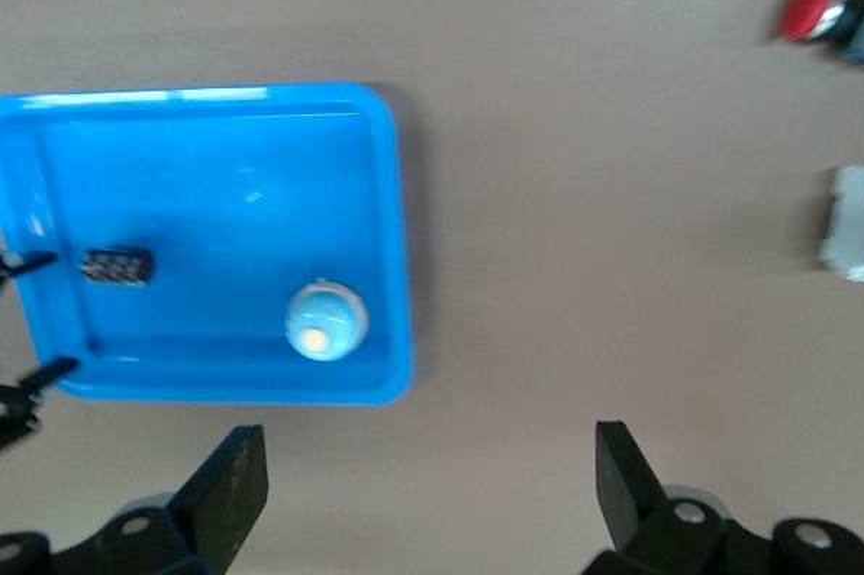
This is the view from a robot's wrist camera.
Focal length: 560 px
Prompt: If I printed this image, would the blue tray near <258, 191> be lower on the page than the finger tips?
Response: No.

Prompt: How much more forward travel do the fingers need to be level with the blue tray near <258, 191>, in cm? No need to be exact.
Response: 30 centimeters in the pointing direction.

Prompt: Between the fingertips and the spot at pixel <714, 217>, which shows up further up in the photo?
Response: In the photo, the spot at pixel <714, 217> appears further up.

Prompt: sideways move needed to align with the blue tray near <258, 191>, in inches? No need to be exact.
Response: About 6 inches to the left.

